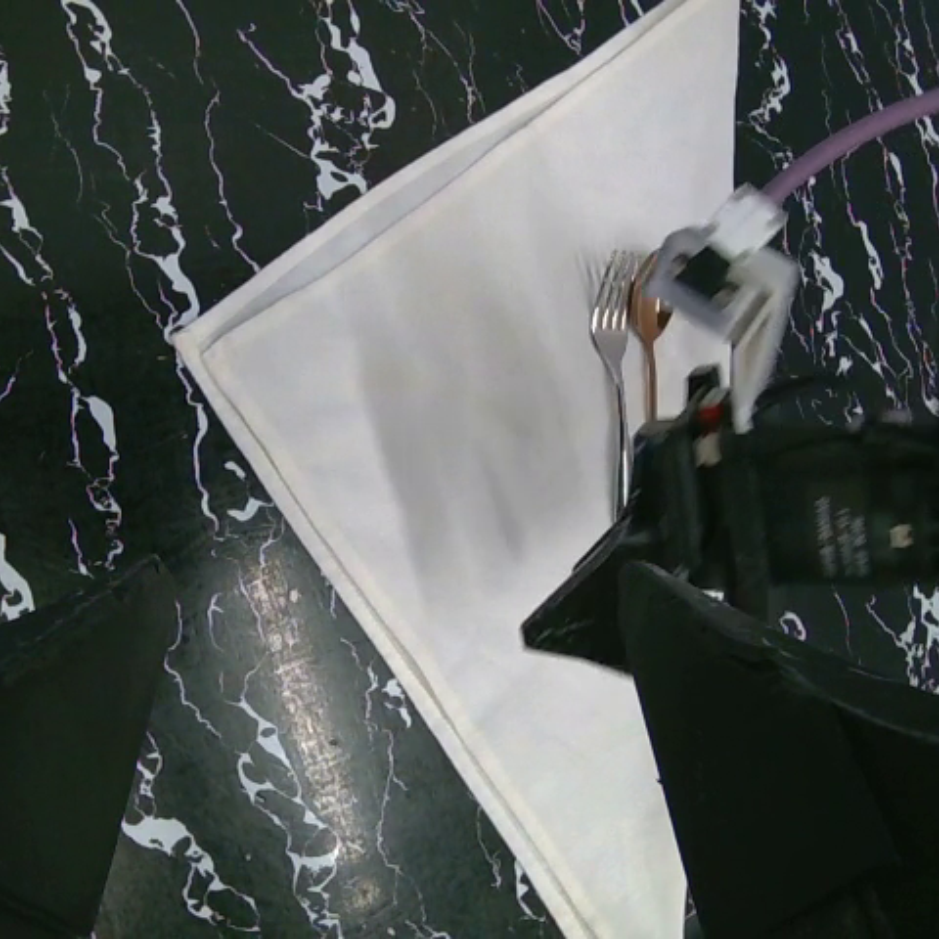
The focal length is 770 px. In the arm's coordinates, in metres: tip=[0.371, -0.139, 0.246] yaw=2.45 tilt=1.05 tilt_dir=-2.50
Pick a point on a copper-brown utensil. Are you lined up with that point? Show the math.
Copper-brown utensil: pixel (652, 362)
Where the gripper would land, going straight down: (215, 577)
Error right in the picture ≈ 0.255 m
Error up in the picture ≈ 0.134 m
Picture right, in the arm's axes = (cos(yaw), sin(yaw)) = (cos(2.45), sin(2.45)) = (-0.770, 0.638)
Picture up, in the arm's axes = (-sin(yaw), cos(yaw)) = (-0.638, -0.770)
Move = error right × picture right + error up × picture up = 0.255 × (-0.770, 0.638) + 0.134 × (-0.638, -0.770) = (-0.282, 0.060) m
Target = tip + move = (0.371, -0.139) + (-0.282, 0.060) = (0.089, -0.079) m
Length of the move = √((-0.282)² + 0.060²) = 0.288 m
Lined up (within 0.02 m)? 0.288 ≥ 0.02, so no
